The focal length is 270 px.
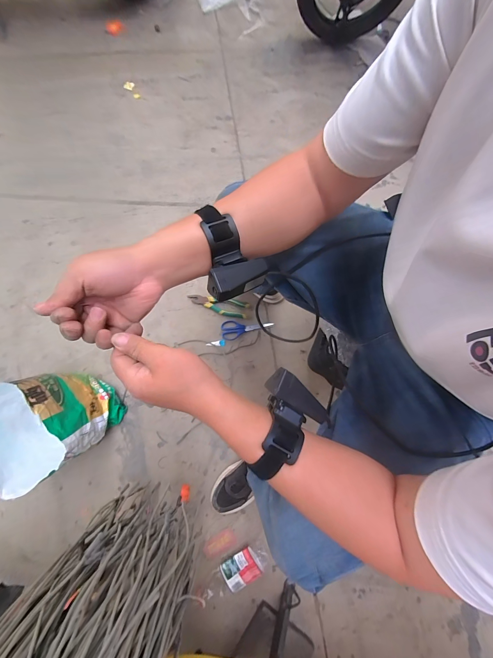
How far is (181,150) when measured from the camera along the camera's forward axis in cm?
100.8

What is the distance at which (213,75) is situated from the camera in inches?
43.15

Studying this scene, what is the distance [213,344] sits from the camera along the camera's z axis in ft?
2.790

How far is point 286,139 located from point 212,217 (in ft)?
3.195

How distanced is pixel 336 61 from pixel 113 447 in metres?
1.668

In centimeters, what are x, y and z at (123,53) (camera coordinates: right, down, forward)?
(-51.6, -115.8, 112.0)

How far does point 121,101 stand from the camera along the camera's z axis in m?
1.079

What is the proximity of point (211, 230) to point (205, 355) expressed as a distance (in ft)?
1.955

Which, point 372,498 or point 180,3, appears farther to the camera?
point 180,3

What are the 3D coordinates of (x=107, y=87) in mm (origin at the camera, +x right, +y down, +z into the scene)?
(-574, -996, 1096)

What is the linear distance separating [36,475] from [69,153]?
3.581ft

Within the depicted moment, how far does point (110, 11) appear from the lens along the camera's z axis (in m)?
1.216

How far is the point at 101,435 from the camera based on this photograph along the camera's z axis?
0.712 m

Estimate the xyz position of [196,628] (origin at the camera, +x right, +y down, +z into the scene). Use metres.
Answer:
(-0.129, 0.767, 0.683)

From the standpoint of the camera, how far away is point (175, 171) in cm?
98.4

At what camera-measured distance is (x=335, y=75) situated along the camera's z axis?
42.51 inches

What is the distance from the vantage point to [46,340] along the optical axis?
853mm

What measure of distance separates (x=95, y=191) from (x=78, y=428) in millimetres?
832

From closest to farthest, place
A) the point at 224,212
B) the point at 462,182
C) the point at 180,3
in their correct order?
1. the point at 462,182
2. the point at 224,212
3. the point at 180,3

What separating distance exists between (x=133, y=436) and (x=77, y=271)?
686mm

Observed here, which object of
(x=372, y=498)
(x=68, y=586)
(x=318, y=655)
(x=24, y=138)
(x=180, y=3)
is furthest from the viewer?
(x=180, y=3)

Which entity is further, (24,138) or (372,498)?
(24,138)

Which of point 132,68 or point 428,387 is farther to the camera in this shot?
point 132,68
